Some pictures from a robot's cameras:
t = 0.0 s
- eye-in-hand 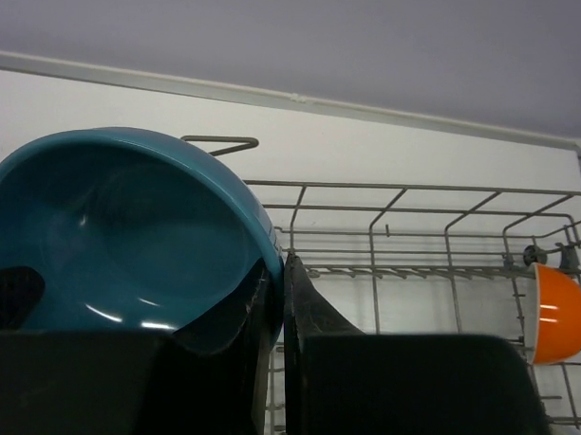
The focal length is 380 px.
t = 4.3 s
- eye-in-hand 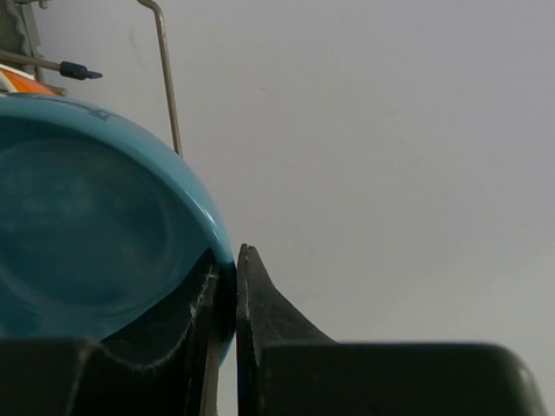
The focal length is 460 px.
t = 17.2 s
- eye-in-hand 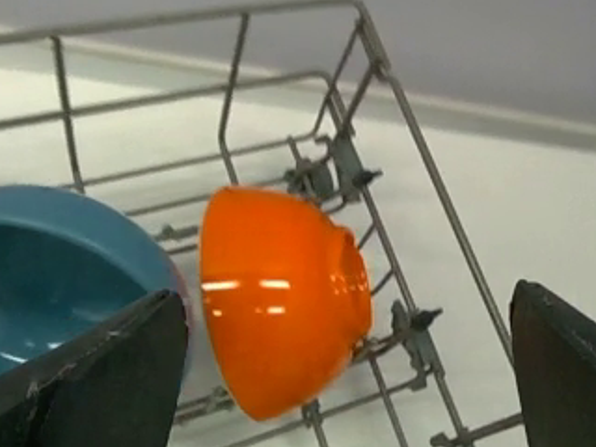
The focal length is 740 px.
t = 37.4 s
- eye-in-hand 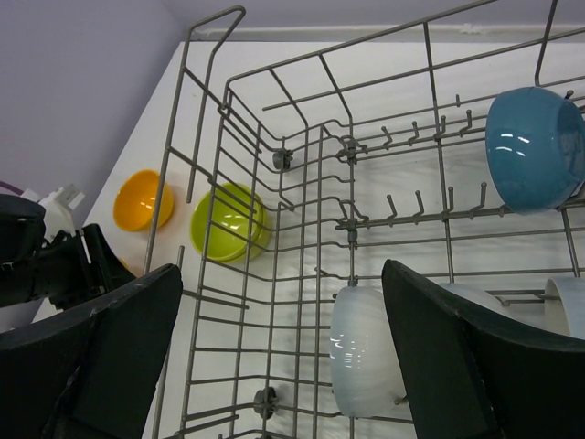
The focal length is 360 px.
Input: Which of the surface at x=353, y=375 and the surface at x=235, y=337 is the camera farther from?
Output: The surface at x=235, y=337.
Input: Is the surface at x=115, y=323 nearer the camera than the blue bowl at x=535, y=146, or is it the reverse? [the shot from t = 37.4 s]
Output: The surface at x=115, y=323.
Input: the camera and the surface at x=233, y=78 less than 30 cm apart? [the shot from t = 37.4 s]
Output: No.
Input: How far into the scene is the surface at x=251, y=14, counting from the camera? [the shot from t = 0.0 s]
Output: 49.1 cm.
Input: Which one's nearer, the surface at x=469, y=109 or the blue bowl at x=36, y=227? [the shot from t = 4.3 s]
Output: The blue bowl at x=36, y=227.
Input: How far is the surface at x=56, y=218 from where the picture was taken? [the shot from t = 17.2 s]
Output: 26.5 cm.
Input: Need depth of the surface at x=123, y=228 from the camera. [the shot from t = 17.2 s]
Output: 27.5 cm.
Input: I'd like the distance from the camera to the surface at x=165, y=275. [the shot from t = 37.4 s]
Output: 12.9 cm.
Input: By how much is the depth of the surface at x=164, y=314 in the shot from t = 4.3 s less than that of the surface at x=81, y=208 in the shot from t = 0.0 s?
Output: 7.4 cm.
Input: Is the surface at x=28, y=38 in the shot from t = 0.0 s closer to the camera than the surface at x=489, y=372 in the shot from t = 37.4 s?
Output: No.
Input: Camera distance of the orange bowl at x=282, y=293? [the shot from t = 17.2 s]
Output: 33.0 cm.
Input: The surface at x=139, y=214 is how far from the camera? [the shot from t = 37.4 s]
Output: 62.8 cm.
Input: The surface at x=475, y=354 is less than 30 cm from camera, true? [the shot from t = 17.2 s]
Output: No.
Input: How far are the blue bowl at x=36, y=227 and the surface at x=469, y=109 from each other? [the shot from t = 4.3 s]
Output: 38.5 cm.
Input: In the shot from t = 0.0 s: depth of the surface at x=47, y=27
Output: 54.7 cm.
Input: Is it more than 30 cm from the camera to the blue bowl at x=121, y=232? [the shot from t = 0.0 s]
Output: No.
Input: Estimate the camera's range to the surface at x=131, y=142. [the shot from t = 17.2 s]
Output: 50.2 cm.
